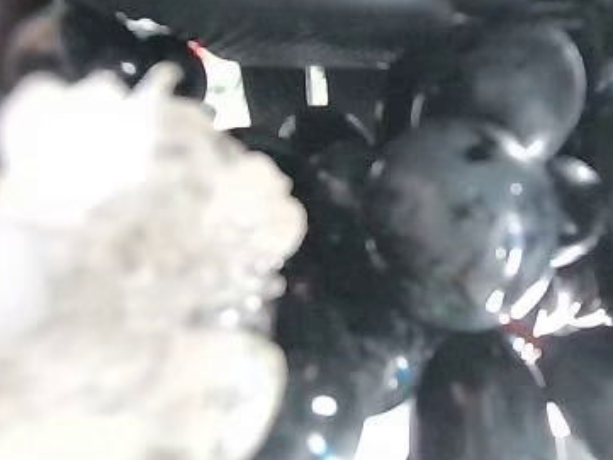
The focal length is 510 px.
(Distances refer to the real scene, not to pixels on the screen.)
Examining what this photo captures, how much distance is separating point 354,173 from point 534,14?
0.032 meters

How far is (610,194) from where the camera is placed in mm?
70

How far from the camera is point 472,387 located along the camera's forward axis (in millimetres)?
69

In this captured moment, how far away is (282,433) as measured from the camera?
0.206ft

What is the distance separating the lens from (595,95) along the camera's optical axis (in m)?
0.070

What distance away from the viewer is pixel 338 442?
0.065 m

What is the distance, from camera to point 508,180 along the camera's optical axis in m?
0.060

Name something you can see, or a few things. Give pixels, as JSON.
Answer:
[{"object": "grapes", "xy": [474, 226]}]

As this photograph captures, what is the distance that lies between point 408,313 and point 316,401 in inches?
0.64

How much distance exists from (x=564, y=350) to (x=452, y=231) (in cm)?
2.9

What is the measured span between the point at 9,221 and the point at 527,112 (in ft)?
0.195

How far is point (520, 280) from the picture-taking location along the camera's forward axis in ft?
0.197

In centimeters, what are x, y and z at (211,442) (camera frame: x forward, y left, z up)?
(6.3, 1.1, -2.5)

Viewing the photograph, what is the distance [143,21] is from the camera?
68mm

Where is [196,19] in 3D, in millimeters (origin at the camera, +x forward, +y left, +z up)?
(65, 13, 25)
